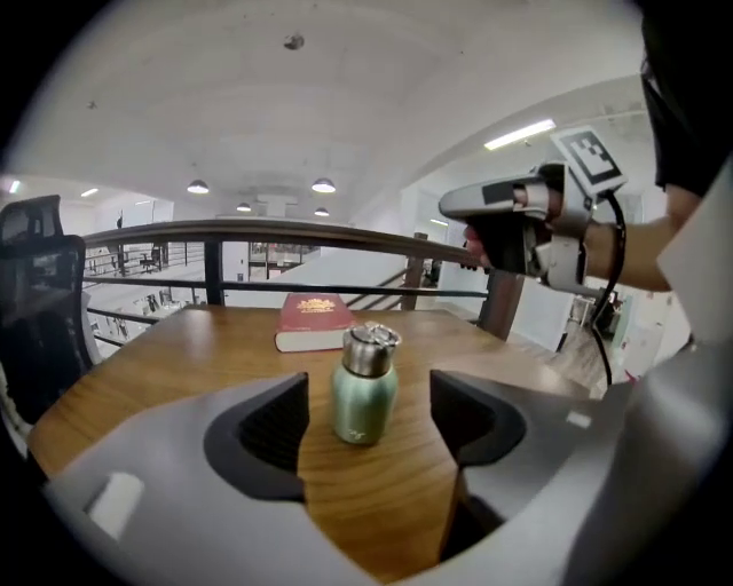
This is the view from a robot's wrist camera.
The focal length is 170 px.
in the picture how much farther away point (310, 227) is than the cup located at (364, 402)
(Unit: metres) 0.402 meters
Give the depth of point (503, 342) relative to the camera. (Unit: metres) 0.427 meters
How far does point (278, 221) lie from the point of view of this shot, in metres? 0.510 meters
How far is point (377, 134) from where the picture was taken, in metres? 2.687 meters
